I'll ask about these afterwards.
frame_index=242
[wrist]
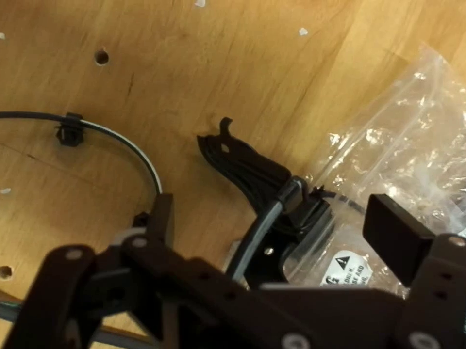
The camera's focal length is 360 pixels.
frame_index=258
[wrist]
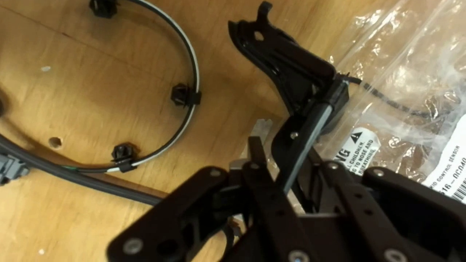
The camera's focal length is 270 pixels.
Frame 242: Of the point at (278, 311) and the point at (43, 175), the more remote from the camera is the point at (43, 175).
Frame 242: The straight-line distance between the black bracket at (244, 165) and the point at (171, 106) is 7 cm.
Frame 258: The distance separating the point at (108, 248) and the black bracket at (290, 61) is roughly 14 cm.
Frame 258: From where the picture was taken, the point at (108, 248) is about 8 cm away.
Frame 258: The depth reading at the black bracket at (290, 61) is 16 cm.
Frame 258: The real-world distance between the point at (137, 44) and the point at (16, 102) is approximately 10 cm.
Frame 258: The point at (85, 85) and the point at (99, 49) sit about 3 cm from each other.
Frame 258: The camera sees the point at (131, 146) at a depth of 22 cm.
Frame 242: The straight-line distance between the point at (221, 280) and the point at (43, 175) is 20 cm.
